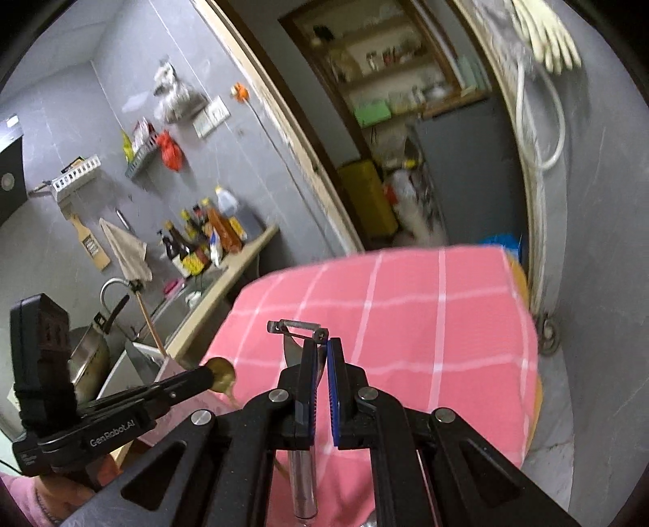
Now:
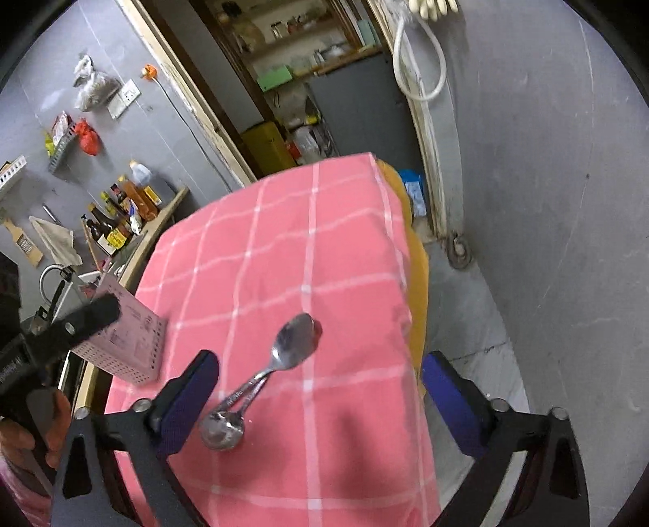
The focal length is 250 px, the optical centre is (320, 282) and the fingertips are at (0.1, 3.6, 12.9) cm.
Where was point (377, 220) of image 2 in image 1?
[516, 372]
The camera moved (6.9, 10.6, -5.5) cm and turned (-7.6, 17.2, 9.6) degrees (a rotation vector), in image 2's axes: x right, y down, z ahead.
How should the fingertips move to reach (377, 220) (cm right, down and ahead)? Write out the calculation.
Match in image 1: (516, 372)
Lens distortion: too large to triangulate
Estimated depth ≈ 29.0 cm
Right of the camera ≈ 6.9 cm
Down from the camera ≈ -7.5 cm
From the fingertips = (right, down, depth) - fingertips = (6.9, -7.5, 29.0) - (0.1, 3.6, 12.9) = (6.8, -11.1, 16.1) cm
Would closing now pinch that exact spot? no
